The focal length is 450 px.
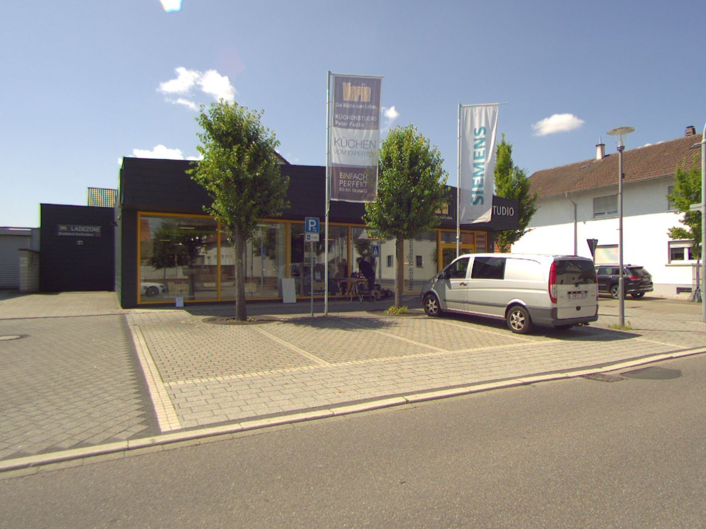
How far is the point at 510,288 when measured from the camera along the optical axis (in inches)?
420

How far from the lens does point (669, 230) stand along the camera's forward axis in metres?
22.4

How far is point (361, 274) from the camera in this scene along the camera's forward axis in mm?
16988

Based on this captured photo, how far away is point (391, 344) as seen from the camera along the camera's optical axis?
851cm

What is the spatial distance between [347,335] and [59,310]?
328 inches

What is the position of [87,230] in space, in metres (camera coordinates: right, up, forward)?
(-12.70, 1.58, 21.97)

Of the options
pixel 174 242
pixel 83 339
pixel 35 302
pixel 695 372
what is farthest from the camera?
pixel 174 242

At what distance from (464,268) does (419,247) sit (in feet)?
43.2

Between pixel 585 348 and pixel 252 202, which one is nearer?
pixel 585 348

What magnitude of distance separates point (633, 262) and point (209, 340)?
2624cm

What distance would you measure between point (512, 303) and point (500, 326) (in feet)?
2.46

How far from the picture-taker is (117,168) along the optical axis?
42.6 feet

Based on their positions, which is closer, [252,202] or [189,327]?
[189,327]

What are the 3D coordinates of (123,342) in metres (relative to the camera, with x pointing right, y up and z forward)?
(-4.15, -1.35, 8.31)

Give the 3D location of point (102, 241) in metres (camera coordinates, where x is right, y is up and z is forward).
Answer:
(-12.12, 1.09, 22.25)

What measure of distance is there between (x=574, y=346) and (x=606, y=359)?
1123 mm

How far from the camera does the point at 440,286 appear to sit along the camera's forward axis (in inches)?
506

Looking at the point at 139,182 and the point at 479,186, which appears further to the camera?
the point at 479,186

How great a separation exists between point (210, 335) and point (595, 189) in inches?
1069

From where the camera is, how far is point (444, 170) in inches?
537

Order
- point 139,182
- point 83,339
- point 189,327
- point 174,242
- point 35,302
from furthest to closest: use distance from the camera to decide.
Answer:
point 174,242 → point 35,302 → point 139,182 → point 189,327 → point 83,339

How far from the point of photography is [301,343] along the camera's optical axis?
8.56 meters

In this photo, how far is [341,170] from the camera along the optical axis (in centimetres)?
1334
